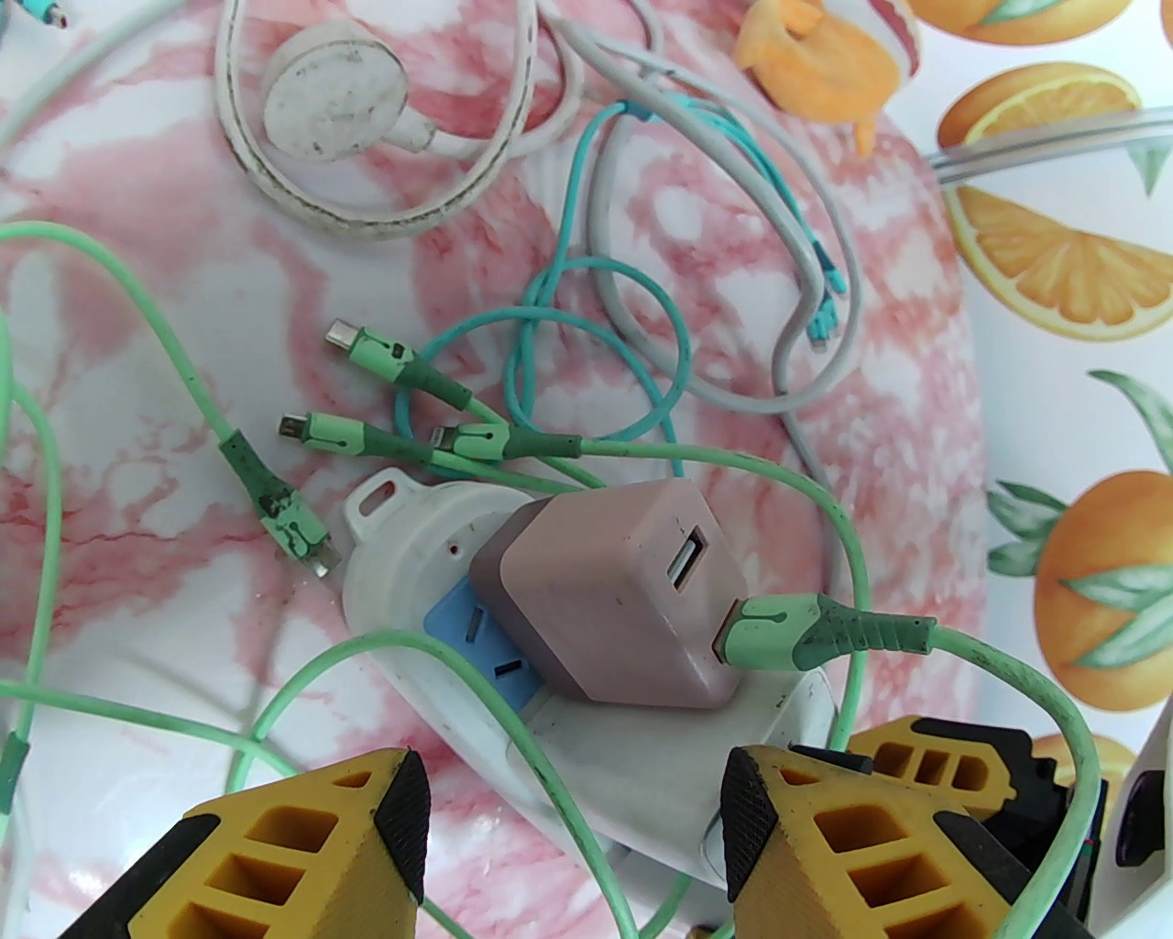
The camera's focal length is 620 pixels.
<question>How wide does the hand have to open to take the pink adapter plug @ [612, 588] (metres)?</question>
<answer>0.054 m</answer>
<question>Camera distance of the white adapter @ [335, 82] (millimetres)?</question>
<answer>110 mm</answer>
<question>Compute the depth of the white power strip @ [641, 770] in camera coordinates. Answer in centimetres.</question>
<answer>10.9 cm</answer>
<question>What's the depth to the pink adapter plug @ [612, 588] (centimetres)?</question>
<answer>9.9 cm</answer>
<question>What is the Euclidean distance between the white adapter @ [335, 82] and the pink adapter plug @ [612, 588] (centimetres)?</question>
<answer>12.2 cm</answer>
